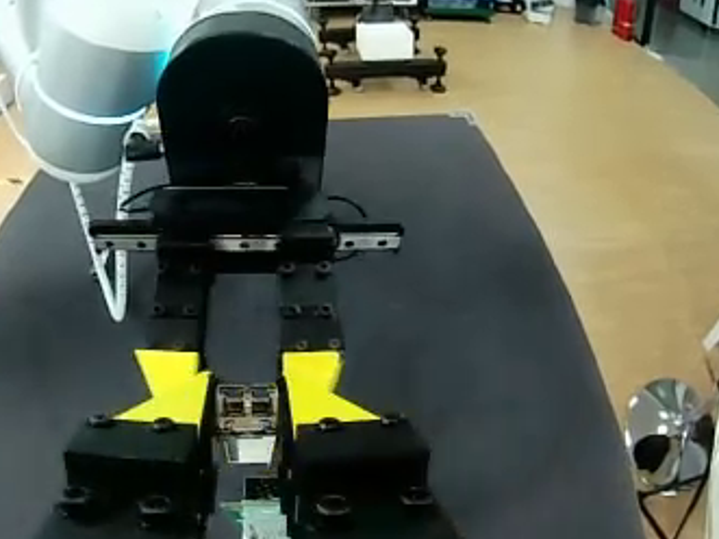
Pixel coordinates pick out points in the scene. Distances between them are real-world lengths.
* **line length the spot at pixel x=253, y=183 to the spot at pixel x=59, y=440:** 29.1 centimeters
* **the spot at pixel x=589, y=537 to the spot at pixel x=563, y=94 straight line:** 268.3 centimeters
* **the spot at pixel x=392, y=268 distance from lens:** 45.7 centimeters
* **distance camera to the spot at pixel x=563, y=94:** 242.0 centimeters
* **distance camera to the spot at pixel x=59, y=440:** 30.6 centimeters
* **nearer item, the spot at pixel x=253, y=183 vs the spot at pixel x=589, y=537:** the spot at pixel x=253, y=183
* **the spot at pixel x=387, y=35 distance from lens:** 204.4 centimeters
